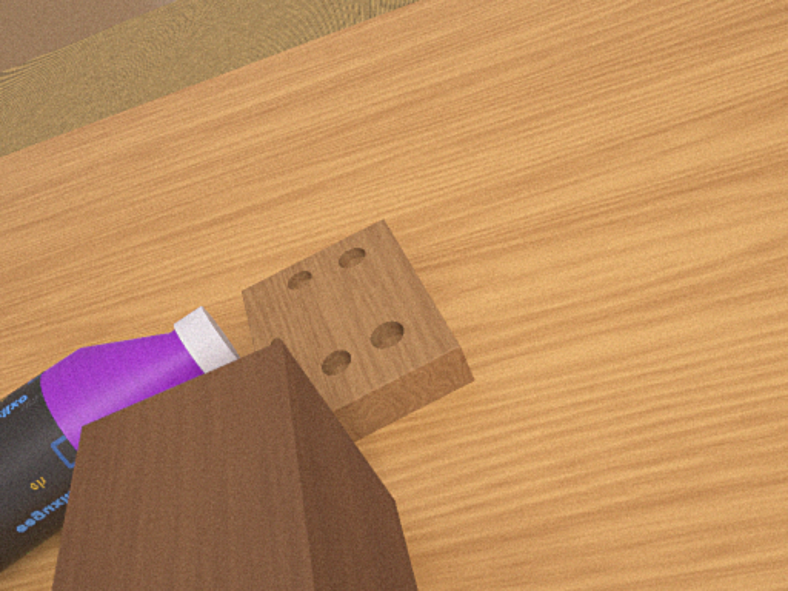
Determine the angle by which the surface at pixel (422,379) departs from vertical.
0°
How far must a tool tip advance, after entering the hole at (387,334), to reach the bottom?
0.8 centimeters
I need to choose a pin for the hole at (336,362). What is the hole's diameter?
1.2 centimeters
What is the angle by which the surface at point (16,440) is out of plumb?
58°
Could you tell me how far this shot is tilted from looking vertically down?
49°
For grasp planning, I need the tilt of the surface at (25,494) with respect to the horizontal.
70°
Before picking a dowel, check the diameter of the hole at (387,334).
1.4 centimeters
